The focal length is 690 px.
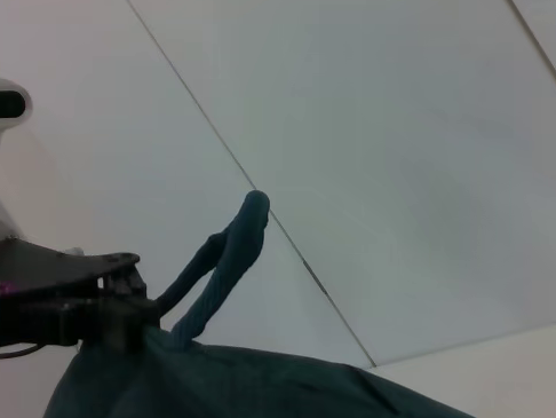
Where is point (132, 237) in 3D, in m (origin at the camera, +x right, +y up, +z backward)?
(-0.210, -0.042, -1.016)

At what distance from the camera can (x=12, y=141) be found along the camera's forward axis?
44.71 inches

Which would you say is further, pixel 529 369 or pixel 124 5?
pixel 124 5

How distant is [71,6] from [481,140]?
53.5 cm

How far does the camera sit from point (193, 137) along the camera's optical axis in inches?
31.50

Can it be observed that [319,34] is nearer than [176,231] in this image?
Yes

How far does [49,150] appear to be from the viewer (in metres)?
1.06

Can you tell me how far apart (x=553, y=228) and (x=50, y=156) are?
2.539 ft

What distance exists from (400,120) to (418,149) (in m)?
0.03

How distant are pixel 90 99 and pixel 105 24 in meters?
0.13

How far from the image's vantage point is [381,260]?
68.2 cm

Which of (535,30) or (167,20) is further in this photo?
(167,20)

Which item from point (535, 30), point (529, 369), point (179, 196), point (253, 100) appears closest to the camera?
point (535, 30)

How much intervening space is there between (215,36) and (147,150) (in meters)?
0.23

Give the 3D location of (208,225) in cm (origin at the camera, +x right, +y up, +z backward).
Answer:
(-8.6, -2.0, -86.5)

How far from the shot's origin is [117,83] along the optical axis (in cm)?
85.4

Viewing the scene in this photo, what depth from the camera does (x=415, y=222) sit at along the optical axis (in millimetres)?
627

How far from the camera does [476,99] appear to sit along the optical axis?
0.52m

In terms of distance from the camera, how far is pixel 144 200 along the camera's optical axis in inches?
37.03

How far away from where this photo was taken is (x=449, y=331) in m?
0.66

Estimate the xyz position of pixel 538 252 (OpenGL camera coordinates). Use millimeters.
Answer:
(211, -35, -552)

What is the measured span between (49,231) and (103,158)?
31.5cm

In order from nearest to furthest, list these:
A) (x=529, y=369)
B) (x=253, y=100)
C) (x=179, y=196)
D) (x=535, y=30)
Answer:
(x=535, y=30) < (x=529, y=369) < (x=253, y=100) < (x=179, y=196)
